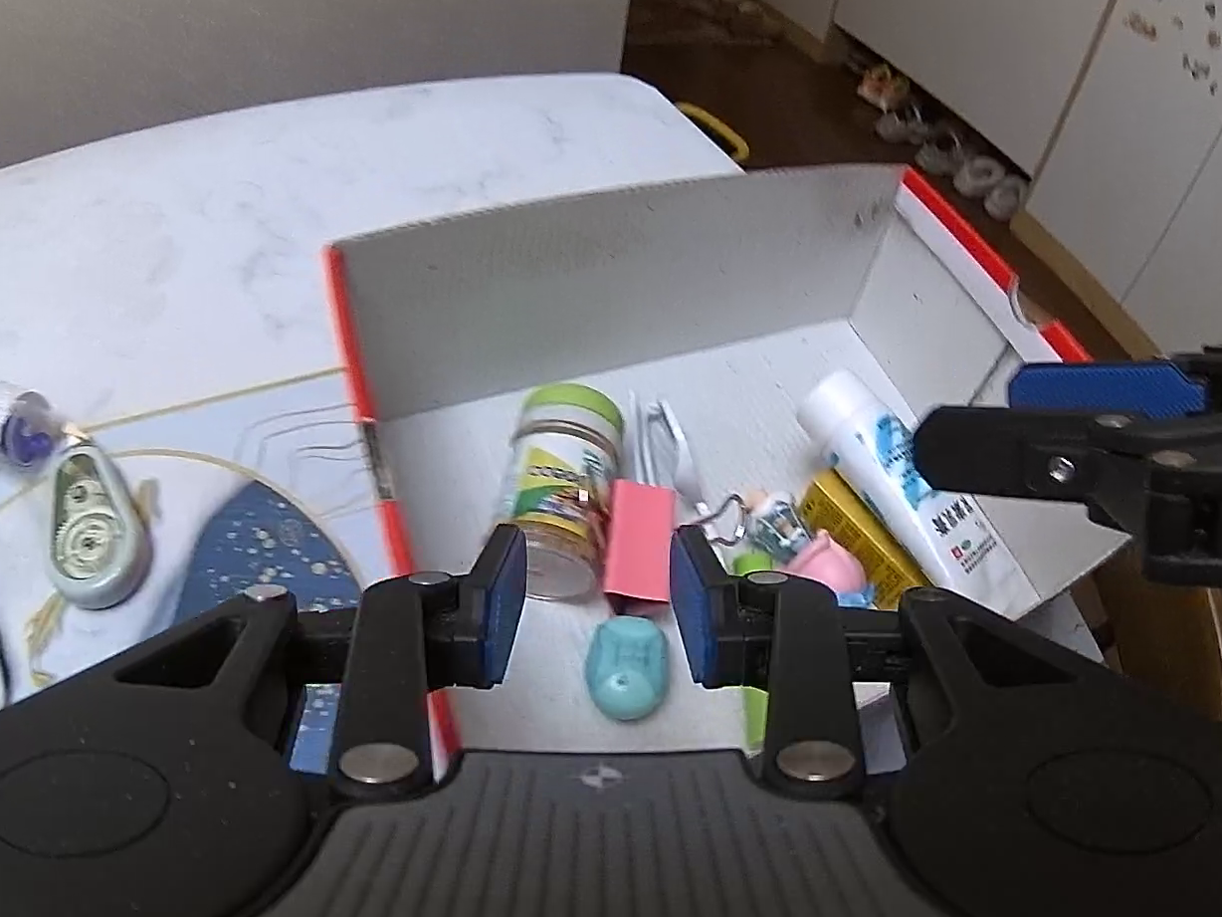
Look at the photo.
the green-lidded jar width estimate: 4 centimetres
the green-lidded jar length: 9 centimetres
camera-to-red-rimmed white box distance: 36 centimetres
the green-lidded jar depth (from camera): 29 centimetres
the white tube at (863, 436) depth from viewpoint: 28 centimetres
